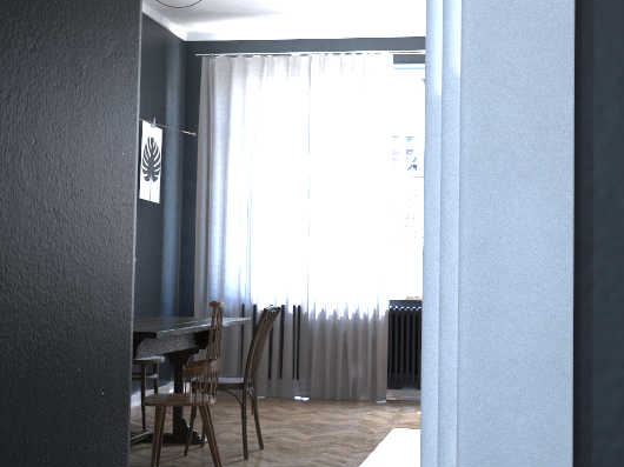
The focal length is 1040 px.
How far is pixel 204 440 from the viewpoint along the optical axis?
5992 millimetres

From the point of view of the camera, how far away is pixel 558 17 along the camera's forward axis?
0.68 meters

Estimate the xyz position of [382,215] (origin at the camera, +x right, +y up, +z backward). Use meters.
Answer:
(0.56, 0.14, -8.25)

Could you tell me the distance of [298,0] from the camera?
25.1 ft

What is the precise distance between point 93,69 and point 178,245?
613 centimetres

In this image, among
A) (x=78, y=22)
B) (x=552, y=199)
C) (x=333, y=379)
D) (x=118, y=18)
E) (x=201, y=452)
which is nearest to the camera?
(x=552, y=199)

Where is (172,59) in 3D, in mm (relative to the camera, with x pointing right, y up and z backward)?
(-1138, 1426, -8589)

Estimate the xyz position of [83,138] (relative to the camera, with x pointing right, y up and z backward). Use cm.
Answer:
(-57, 24, -264)

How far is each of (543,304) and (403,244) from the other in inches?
315

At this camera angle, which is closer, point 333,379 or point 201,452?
point 201,452

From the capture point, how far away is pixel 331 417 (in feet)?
24.0

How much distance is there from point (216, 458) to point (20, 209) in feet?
9.76

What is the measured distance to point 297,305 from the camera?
8432 millimetres

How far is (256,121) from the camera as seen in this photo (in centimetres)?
853

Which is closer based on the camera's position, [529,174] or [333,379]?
[529,174]

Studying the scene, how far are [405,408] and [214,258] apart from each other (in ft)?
6.66

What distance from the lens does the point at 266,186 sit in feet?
27.8

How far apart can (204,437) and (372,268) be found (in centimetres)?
266

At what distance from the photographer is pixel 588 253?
0.70 m

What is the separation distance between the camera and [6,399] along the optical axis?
89.8 inches

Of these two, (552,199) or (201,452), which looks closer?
(552,199)

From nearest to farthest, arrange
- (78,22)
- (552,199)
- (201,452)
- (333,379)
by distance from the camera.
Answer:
(552,199) < (78,22) < (201,452) < (333,379)

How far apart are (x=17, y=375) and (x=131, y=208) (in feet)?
2.46
